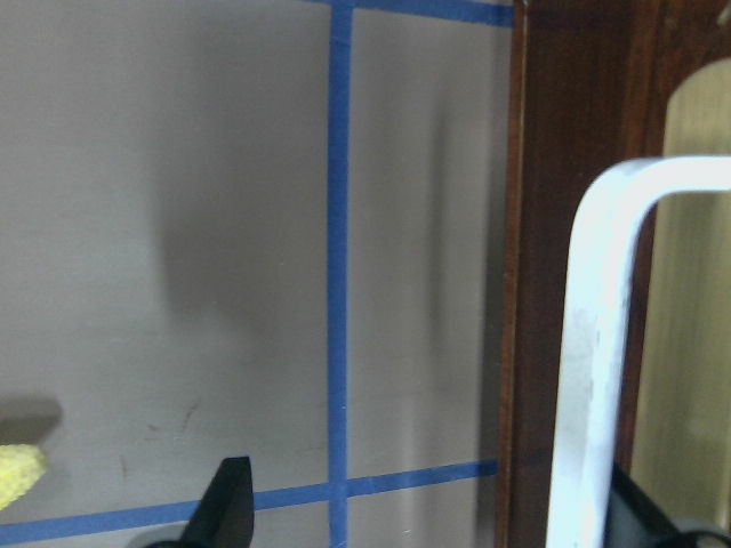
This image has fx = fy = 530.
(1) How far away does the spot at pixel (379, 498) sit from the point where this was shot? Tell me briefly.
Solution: Around 28.6cm.
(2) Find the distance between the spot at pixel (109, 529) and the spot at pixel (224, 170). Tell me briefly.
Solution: About 17.6cm apart.
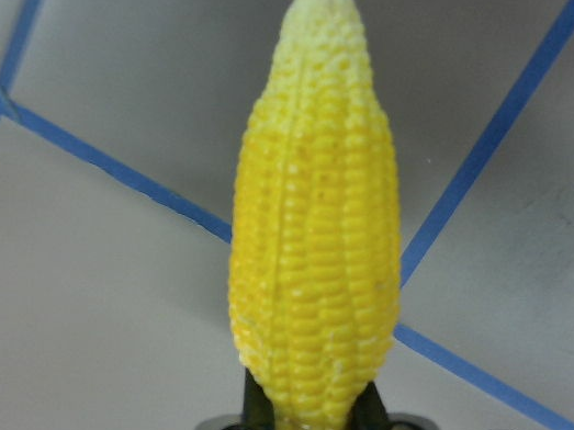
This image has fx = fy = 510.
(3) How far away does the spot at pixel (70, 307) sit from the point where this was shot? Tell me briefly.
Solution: Around 28.9cm.
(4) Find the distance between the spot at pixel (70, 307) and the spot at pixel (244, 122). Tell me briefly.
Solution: About 14.8cm apart.
